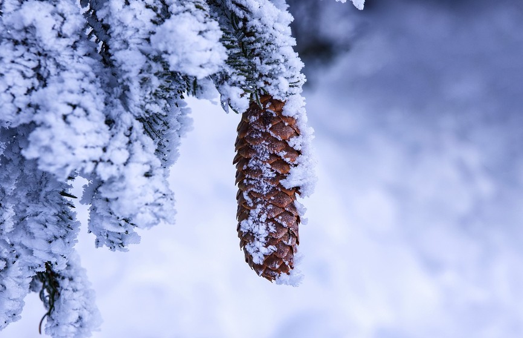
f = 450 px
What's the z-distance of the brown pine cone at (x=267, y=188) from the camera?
Roughly 296 millimeters
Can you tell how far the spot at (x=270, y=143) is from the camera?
Roughly 294 millimeters
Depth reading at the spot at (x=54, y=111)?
Roughly 217 millimeters
